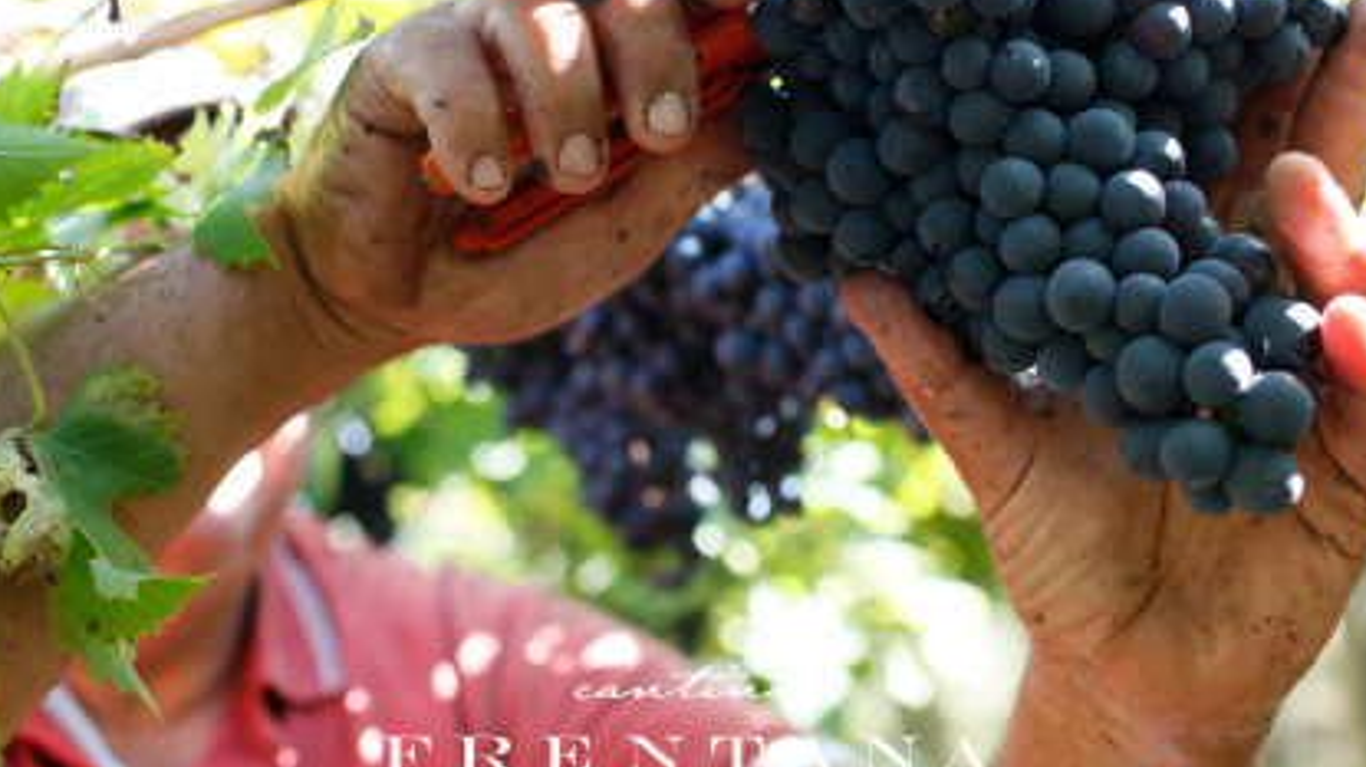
Q: At what distance from the camera does the dark purple grape bunch at [1061, 143] appear (millimetres)?
A: The depth is 374 millimeters.
Q: What's the as-the-crow-flies distance from the red-handled pruning shears at [623, 153] to the dark purple grape bunch at [1061, 143] (millimetres)?
A: Looks like 111 millimeters.
Q: How much farther into the scene does pixel [758, 304] lie than pixel [1291, 334] (millimetres)?
A: Depth difference is 263 millimeters.
Q: The red-handled pruning shears is how far from the camera (millimetres)?
A: Roughly 429 millimeters.
Q: Is pixel [1064, 31] at less than 200 millimeters from the camera? (yes/no)
A: no
Q: In this picture, how far from the camera is pixel [1008, 271] (millimetres)?
A: It's 377 millimeters away.
Q: What is the Euclidean distance between pixel [1008, 271] and pixel [1291, 334] (millimetres)?
A: Looks like 60 millimeters.
